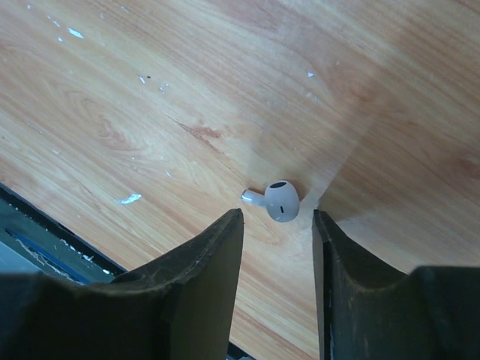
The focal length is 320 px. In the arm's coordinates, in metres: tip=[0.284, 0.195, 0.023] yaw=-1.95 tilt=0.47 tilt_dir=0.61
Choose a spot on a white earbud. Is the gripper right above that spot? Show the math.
White earbud: pixel (280, 198)
Where the gripper would land: (274, 217)
Offset right in the image ≈ 0.003 m
Offset up in the image ≈ 0.012 m
Image right, in the arm's axes = (cos(yaw), sin(yaw)) = (cos(-1.95), sin(-1.95)) = (-0.370, -0.929)
Image up, in the arm's axes = (-sin(yaw), cos(yaw)) = (0.929, -0.370)
Move = offset right * image right + offset up * image up = 0.003 * (-0.370, -0.929) + 0.012 * (0.929, -0.370) = (0.010, -0.007) m
Target = tip + move = (0.284, 0.195) + (0.010, -0.007) = (0.294, 0.188) m
Length of the move = sqrt(0.010^2 + (-0.007)^2) = 0.012 m
Lined up (within 0.02 m)? 0.012 < 0.02, so yes
